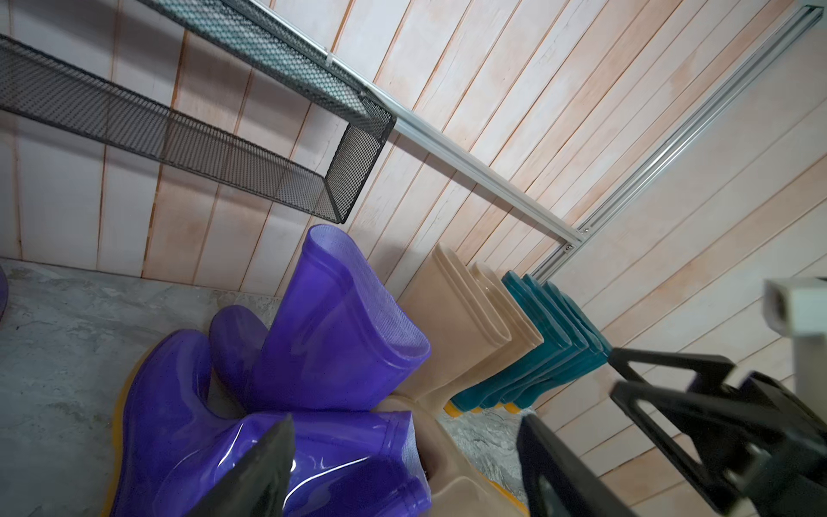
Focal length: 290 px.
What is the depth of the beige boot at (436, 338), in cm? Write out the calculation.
Real size ≈ 13.9 cm
Opposite edges: (404, 292), (461, 374)
Apparent size = √((461 - 404)² + (374 - 292)²) = 100 px
Distance = focal length · real size / apparent size = 290 · 13.9 / 100 = 40.3 cm
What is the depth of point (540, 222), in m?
0.74
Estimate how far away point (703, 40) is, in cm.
56.2
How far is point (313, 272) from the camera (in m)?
0.26
